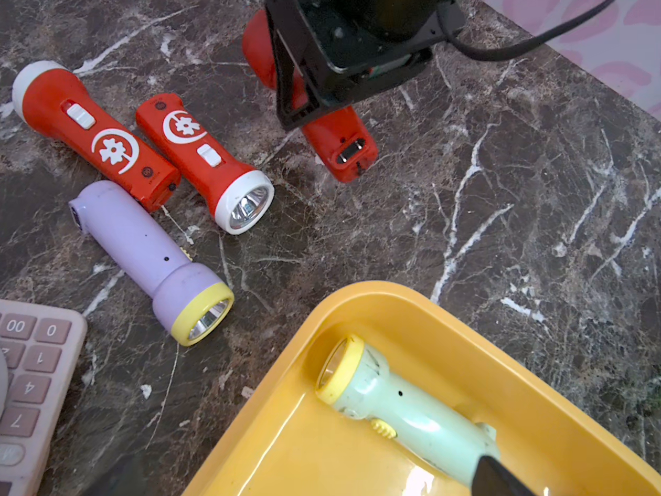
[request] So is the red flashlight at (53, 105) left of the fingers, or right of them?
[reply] left
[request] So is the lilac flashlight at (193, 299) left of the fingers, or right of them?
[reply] left
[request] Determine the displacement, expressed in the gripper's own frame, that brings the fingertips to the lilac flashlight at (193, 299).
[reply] left 6.9 cm / down 2.1 cm / forward 12.0 cm
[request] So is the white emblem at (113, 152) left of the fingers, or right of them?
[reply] left
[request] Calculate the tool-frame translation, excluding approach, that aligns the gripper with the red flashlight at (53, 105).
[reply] left 17.5 cm / up 7.5 cm
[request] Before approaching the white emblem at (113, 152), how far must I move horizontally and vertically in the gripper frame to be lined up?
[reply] left 13.6 cm / up 4.6 cm
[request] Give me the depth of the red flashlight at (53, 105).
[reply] 24.3 cm
